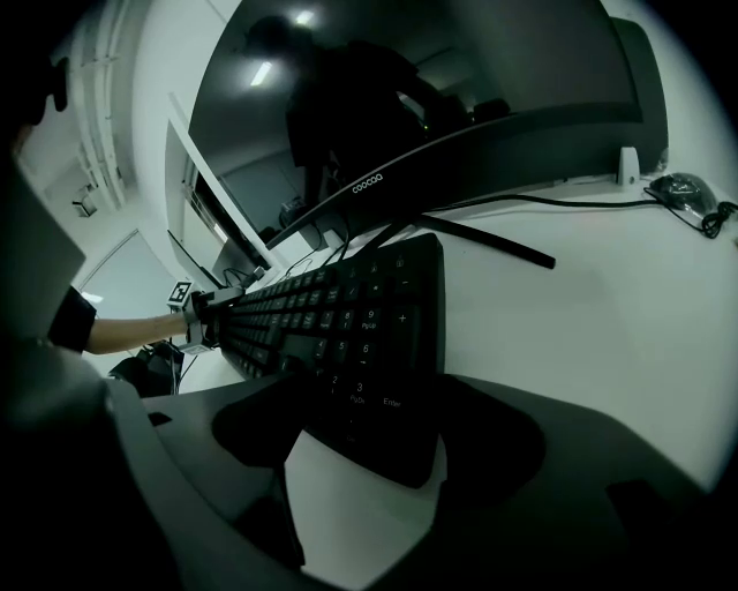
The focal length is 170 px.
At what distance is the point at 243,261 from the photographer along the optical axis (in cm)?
70.3

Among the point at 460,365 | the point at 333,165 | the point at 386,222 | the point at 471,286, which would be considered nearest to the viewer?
the point at 460,365

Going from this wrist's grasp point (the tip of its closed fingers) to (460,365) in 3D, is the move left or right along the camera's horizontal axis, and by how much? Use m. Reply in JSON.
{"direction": "right", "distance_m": 0.069}

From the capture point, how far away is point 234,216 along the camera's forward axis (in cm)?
65.1

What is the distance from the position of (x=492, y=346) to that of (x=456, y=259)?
0.11 meters

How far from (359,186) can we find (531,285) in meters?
0.21

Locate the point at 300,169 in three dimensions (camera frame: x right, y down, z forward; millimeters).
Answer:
(-98, -169, 206)

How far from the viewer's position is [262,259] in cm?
81.9

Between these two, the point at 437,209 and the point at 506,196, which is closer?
the point at 506,196

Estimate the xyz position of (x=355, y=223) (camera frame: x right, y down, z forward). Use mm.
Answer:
(-30, -135, 338)

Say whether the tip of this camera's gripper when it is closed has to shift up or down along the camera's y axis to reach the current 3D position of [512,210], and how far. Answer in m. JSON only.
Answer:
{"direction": "up", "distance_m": 0.160}

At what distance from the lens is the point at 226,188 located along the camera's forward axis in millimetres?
287

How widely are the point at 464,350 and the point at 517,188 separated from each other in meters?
0.26

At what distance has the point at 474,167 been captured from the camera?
0.20 m

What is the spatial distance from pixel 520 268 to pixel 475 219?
4.73 inches

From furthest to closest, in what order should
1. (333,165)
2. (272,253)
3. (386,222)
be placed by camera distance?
(272,253) > (386,222) > (333,165)

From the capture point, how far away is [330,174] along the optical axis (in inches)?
7.88

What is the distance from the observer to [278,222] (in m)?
0.30

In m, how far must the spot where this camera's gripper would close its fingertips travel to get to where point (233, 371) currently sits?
0.29

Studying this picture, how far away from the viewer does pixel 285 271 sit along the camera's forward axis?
63.7 centimetres

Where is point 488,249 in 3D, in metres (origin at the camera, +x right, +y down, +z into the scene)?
(0.125, -0.043, 0.164)

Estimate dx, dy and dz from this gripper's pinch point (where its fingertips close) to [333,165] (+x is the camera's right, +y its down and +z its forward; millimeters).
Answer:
(-39, -208, 83)

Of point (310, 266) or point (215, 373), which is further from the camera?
point (310, 266)

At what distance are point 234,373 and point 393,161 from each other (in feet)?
1.28

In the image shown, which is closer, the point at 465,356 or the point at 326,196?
the point at 465,356

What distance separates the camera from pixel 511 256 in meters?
0.14

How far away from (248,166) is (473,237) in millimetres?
364
